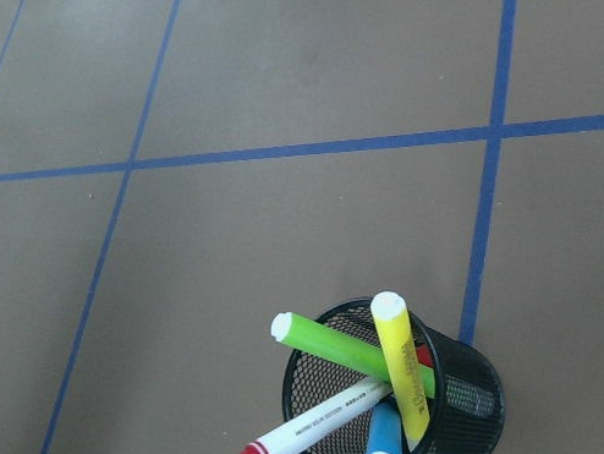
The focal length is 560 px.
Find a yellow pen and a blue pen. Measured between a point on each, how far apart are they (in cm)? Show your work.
Yellow pen: at (390, 310), depth ~ 23.3 cm
Blue pen: at (384, 444), depth ~ 23.1 cm
Difference in the image plane ~ 5.5 cm
Depth difference = 23.3 - 23.1 = 0.2 cm
Straight-line distance = sqrt(difference in the image plane**2 + depth difference**2) = sqrt(5.5**2 + 0.2**2) = 5.5 cm
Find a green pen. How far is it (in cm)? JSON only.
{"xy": [295, 331], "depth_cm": 24.7}
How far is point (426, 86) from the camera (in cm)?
44.7
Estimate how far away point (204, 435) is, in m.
0.400
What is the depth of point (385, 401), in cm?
26.4
